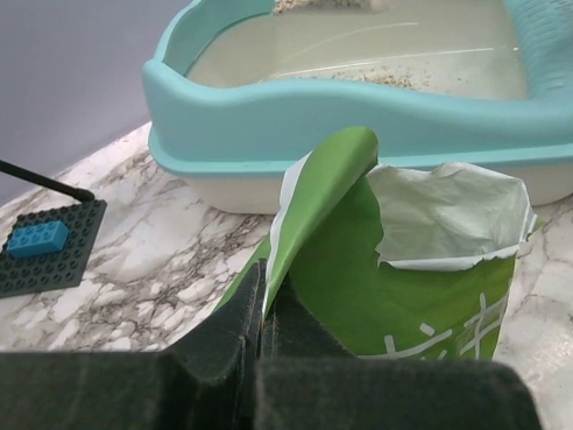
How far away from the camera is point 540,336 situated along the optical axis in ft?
1.153

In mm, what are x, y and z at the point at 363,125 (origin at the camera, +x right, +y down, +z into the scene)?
(64, -74, 375)

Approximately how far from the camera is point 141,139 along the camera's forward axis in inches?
26.66

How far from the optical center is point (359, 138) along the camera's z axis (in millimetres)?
130

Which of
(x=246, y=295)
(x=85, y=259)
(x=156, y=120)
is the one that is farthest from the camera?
(x=85, y=259)

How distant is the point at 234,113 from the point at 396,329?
27.3cm

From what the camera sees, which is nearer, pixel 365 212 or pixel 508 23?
pixel 365 212

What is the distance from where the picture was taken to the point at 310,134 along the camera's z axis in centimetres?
39.1

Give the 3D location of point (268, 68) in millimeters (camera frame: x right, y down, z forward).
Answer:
(-26, -214, 666)

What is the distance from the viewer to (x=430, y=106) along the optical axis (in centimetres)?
35.7

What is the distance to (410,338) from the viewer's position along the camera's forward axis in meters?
0.179

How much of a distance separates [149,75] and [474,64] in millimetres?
411

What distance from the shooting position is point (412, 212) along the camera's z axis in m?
0.229

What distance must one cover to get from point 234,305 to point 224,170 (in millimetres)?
332

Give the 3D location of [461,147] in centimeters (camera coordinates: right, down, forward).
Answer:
(14.1, -5.4, 36.6)

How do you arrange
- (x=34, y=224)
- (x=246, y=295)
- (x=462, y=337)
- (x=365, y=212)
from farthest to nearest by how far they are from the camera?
(x=34, y=224) > (x=462, y=337) > (x=365, y=212) > (x=246, y=295)

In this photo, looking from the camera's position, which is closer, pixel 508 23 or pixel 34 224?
pixel 508 23

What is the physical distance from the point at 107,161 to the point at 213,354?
2.108 feet

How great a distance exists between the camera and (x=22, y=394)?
0.106 ft

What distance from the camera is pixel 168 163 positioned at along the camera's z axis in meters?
0.453

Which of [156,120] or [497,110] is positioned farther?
[156,120]

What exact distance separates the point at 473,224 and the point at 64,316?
435mm

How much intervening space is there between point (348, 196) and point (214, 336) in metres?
0.076
